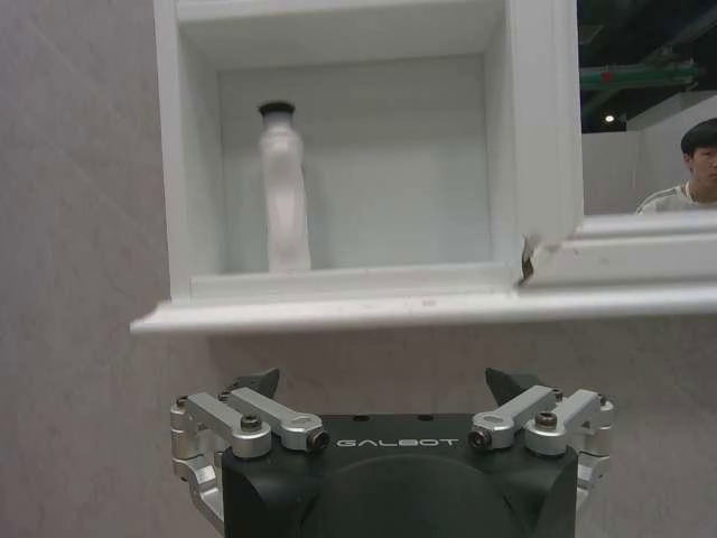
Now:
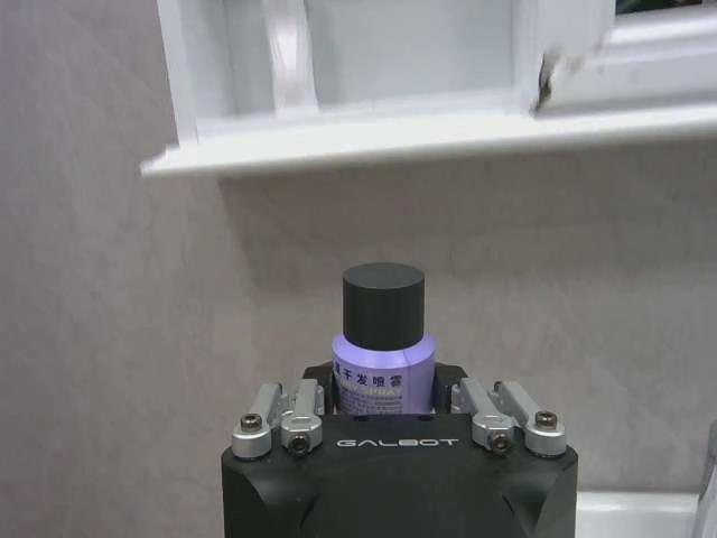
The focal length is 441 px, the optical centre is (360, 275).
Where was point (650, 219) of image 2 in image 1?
[621, 370]
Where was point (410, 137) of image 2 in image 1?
[404, 306]
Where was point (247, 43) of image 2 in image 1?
[242, 192]
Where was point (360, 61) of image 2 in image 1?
[349, 214]
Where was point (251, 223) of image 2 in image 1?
[233, 362]
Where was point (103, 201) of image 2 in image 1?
[77, 333]
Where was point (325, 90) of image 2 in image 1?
[315, 238]
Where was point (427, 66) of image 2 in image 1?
[412, 223]
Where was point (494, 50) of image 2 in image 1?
[473, 213]
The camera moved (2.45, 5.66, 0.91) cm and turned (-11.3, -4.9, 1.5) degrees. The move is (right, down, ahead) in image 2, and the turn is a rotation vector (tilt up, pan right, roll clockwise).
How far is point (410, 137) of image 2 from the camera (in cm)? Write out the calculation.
In image 1: (404, 306)
Lens distortion: small
With the camera's turn undone = (404, 306) rotated by (11.3, 4.9, -1.5) degrees = (443, 217)
Disparity in y = 217 − 137 = 80 px
Pixels from centre = 217 − 275 = -58 px
Depth = (focal length × move down − pixels from centre × move ahead) ÷ disparity = (441 × 5.66 − (-58) × 0.91) ÷ 80 = (2496.06 − (-52.78)) ÷ 80 = 2548.84 ÷ 80 = 31.9 cm
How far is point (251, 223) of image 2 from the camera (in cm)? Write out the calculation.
In image 1: (233, 362)
Lens distortion: small
With the camera's turn undone = (233, 362) rotated by (11.3, 4.9, -1.5) degrees = (276, 276)
Disparity in y = 276 − 223 = 53 px
Pixels from centre = 276 − 275 = 1 px
Depth = (focal length × move down − pixels from centre × move ahead) ÷ disparity = (441 × 5.66 − 1 × 0.91) ÷ 53 = (2496.06 − 0.91) ÷ 53 = 2495.15 ÷ 53 = 47.1 cm
